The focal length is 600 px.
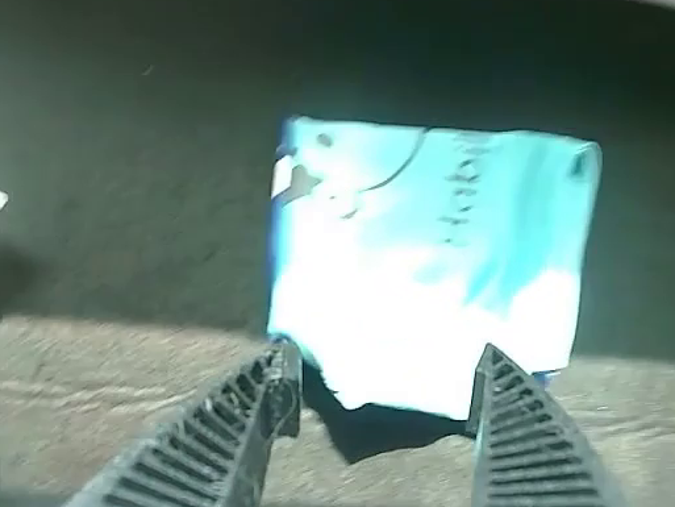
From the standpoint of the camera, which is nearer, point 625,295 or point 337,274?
point 337,274

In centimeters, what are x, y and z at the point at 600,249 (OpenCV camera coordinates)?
(16.9, -0.2, 39.2)

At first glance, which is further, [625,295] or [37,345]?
[625,295]

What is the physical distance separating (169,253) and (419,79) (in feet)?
0.655

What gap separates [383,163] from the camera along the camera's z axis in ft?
1.119

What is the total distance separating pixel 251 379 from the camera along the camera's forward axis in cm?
12.1

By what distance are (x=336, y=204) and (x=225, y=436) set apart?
0.228 m

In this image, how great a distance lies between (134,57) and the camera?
368 millimetres

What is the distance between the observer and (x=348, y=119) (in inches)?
15.07

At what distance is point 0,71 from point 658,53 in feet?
1.460

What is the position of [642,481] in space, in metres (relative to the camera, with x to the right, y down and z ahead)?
(0.178, 0.133, 0.353)

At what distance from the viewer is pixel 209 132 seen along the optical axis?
1.190 feet

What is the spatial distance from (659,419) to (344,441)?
194 mm

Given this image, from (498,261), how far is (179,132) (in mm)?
201

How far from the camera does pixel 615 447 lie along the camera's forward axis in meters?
0.356

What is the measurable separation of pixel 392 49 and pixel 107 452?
303 millimetres

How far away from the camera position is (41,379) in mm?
309

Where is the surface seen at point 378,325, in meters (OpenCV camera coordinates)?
(0.021, 0.038, 0.312)

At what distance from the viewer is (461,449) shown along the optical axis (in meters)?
0.339

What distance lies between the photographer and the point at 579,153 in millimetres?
329
